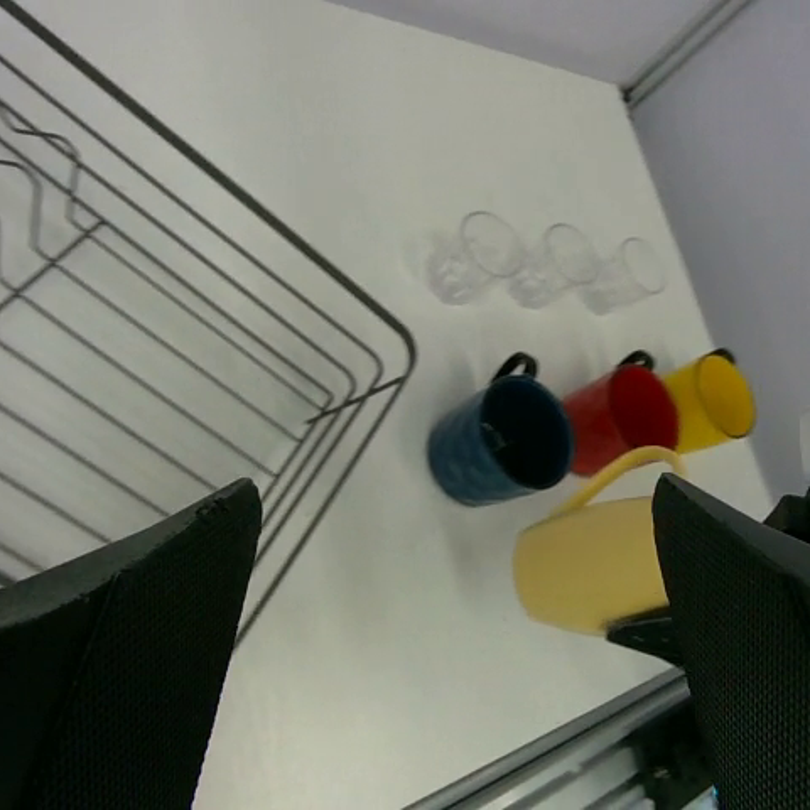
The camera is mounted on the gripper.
fingertip proximity the dark blue handled mug near x=491, y=468 or the red mug near x=608, y=417: The dark blue handled mug.
